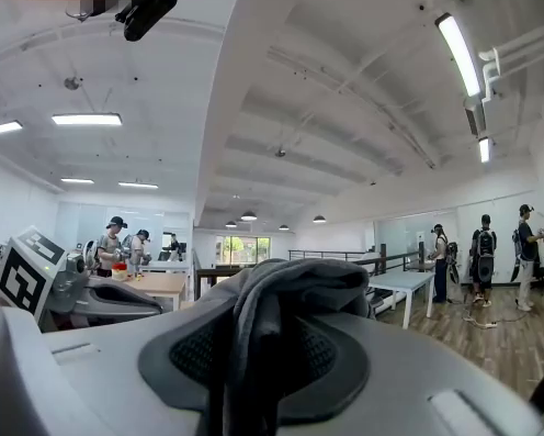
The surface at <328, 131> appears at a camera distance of 327.8 cm.
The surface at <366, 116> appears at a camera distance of 269.7 cm.
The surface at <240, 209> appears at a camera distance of 667.7 cm.
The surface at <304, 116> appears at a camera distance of 285.7 cm.
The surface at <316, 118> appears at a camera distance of 287.0 cm.
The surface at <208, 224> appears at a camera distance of 628.2 cm.
